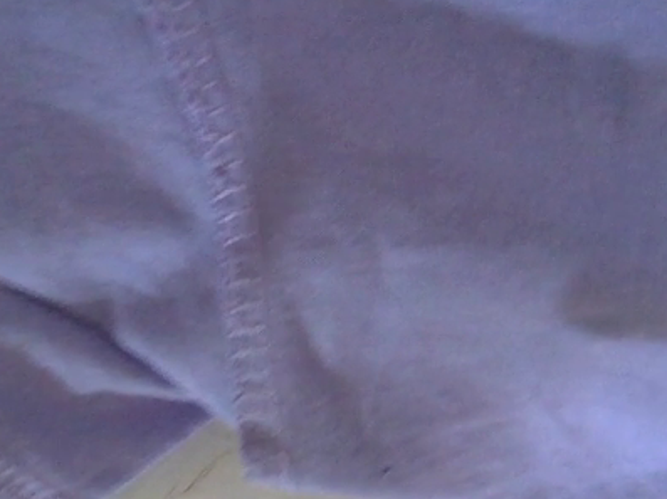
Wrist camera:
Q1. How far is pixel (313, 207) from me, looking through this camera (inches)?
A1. about 4.1 inches

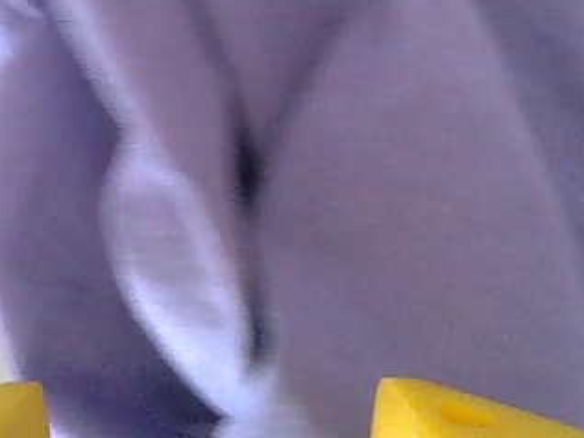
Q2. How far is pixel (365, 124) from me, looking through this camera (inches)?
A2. about 4.4 inches

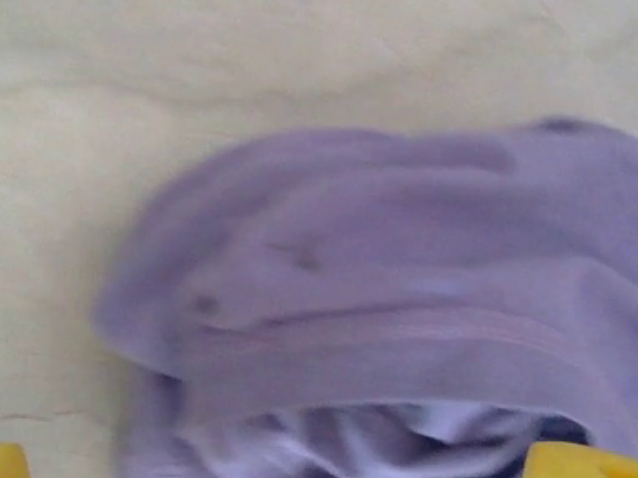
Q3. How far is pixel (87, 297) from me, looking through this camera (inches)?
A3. about 8.9 inches

